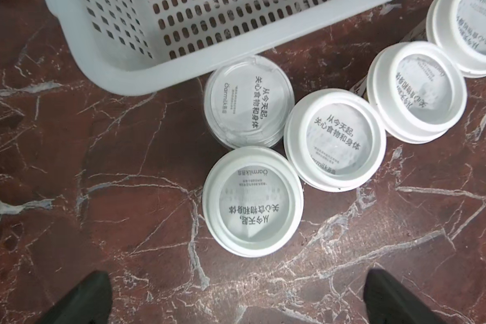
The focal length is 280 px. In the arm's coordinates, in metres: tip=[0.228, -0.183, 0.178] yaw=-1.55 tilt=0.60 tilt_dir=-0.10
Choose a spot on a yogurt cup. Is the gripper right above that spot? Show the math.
Yogurt cup: at (252, 192)
Going straight down, the gripper lands at: (226, 223)
Offset right in the image ~ 0.019 m
Offset up in the image ~ 0.019 m
Image right, in the arm's axes = (cos(yaw), sin(yaw)) = (cos(-1.55), sin(-1.55)) = (0.021, -1.000)
Image up, in the arm's axes = (-sin(yaw), cos(yaw)) = (1.000, 0.021)
Move = offset right * image right + offset up * image up = 0.019 * (0.021, -1.000) + 0.019 * (1.000, 0.021) = (0.019, -0.019) m
New position = tip + move = (0.228, -0.183) + (0.019, -0.019) = (0.247, -0.202) m
Distance to move = sqrt(0.019**2 + (-0.019)**2) = 0.027 m
Lined up (within 0.02 m)? 0.027 >= 0.02, so no
